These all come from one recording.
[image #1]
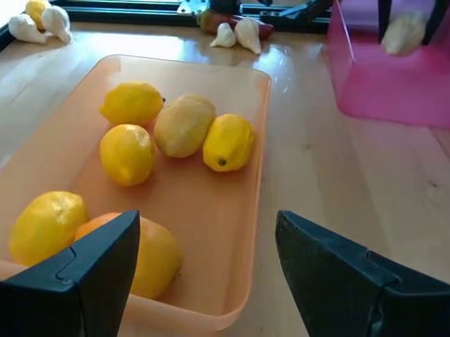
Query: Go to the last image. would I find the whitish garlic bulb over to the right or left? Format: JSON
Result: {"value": "left"}
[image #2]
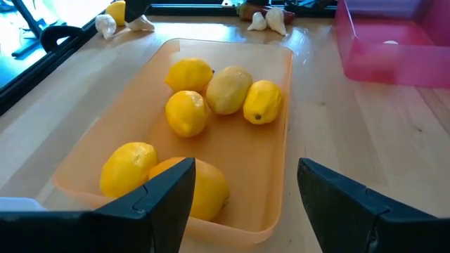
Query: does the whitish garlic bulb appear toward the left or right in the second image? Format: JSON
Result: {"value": "left"}
